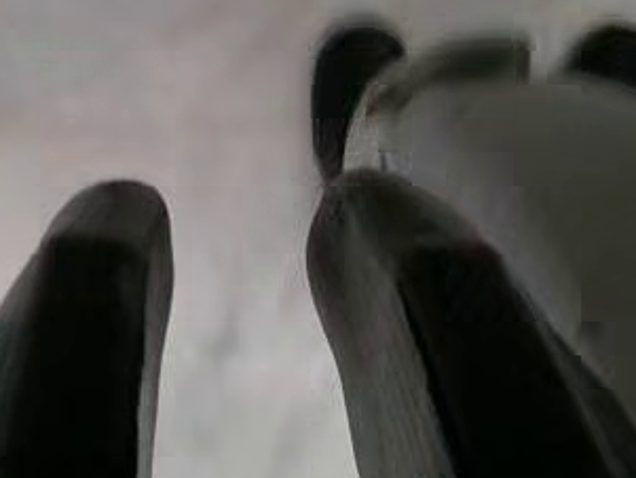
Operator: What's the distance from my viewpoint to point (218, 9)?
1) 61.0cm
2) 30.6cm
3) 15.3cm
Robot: 1)
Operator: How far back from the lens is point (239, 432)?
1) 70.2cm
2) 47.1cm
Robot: 1)
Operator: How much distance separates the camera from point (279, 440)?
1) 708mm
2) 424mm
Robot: 1)
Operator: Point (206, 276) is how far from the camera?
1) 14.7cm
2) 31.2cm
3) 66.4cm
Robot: 3)
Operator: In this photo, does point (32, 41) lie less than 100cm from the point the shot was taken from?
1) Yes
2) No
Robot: 1)
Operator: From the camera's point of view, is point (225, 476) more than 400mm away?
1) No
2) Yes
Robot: 2)
